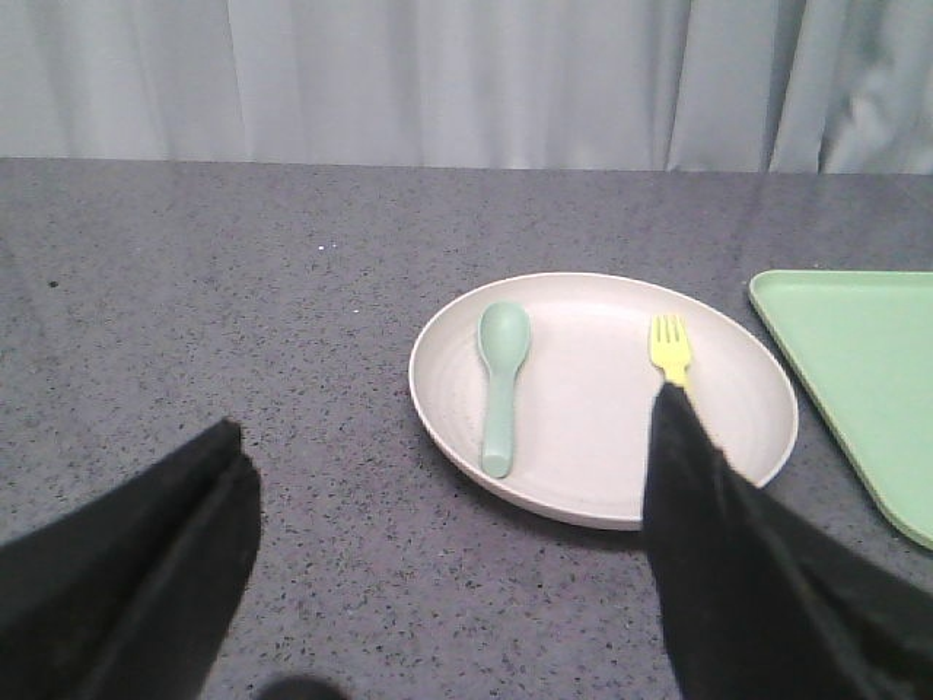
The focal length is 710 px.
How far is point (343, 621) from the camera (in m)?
0.319
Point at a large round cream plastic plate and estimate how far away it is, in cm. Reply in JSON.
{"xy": [588, 385], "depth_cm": 45.3}
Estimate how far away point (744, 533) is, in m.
0.084
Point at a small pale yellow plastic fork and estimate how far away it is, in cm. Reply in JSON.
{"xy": [668, 341], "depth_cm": 47.5}
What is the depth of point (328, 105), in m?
0.709
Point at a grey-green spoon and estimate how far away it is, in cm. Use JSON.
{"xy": [503, 334], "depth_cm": 46.8}
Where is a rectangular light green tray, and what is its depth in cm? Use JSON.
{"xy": [853, 331], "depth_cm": 50.7}
